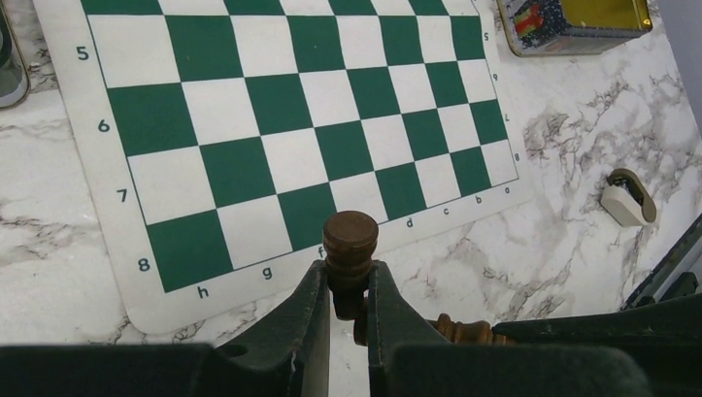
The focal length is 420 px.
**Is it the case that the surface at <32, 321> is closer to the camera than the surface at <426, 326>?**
nope

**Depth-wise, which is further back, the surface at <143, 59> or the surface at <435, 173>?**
the surface at <435, 173>

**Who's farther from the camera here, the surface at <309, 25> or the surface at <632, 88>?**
the surface at <632, 88>

